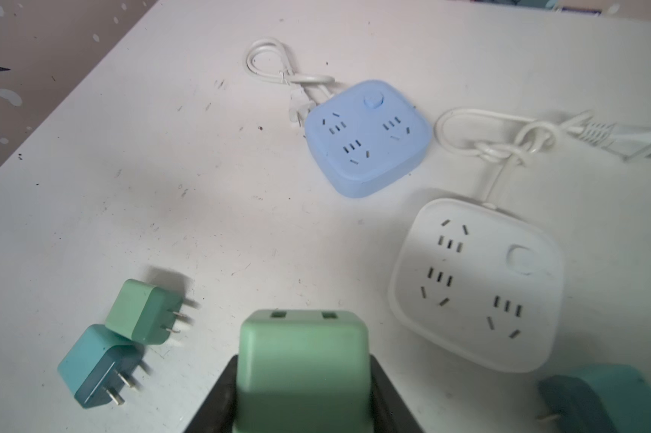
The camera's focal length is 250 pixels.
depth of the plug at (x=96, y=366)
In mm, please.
It's 194 millimetres away.
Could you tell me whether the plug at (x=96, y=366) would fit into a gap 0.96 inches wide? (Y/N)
N
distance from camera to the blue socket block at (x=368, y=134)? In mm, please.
The depth is 232 millimetres.
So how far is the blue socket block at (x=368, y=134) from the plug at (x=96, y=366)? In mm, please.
roughly 284 millimetres
